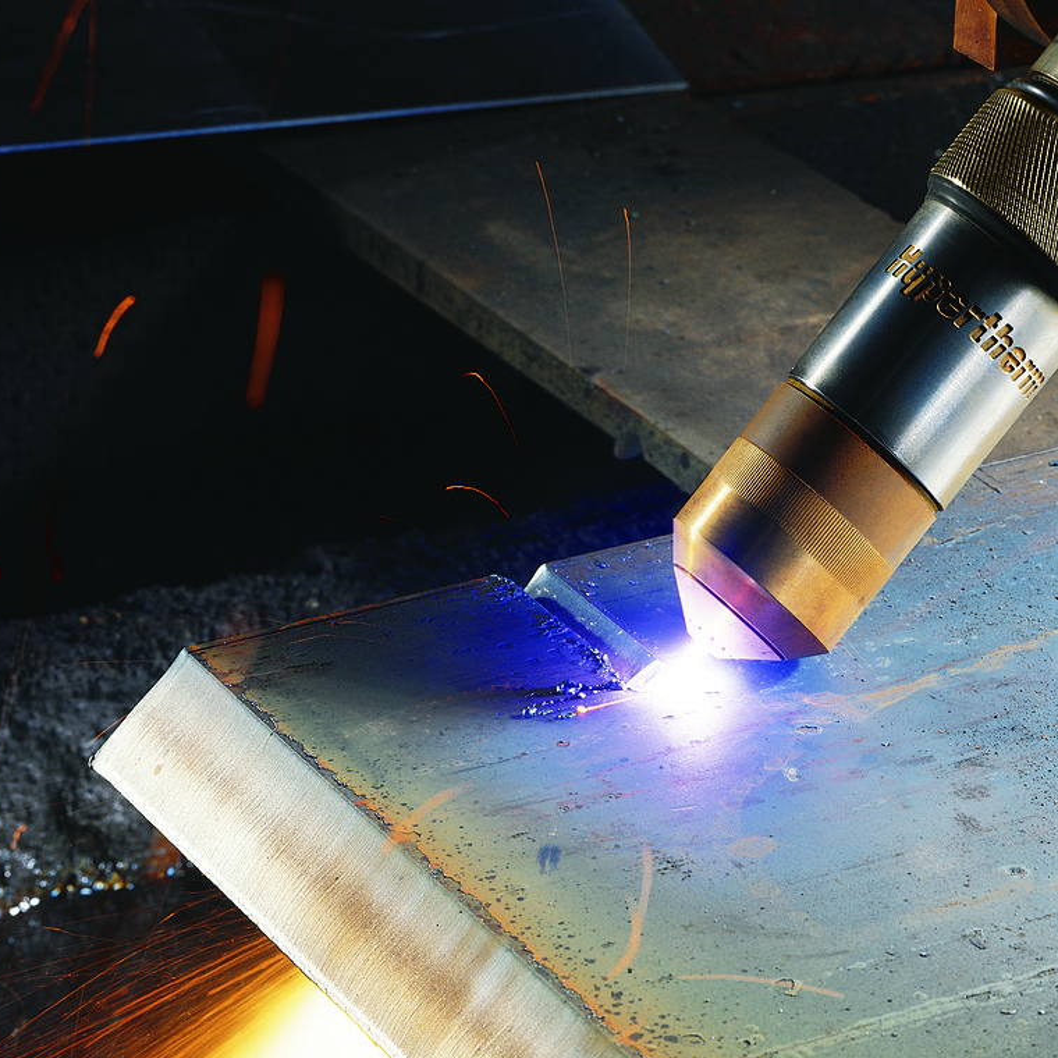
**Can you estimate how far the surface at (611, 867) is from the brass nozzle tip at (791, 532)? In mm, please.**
That's roughly 89 mm.

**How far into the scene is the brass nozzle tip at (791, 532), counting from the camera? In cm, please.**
69.9 cm, roughly.

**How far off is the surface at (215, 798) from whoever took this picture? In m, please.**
0.747 m or so.

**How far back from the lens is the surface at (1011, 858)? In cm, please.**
71.0 cm or so.

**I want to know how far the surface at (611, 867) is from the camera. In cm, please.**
Estimated at 70.3 cm.

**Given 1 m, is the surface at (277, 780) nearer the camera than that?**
yes

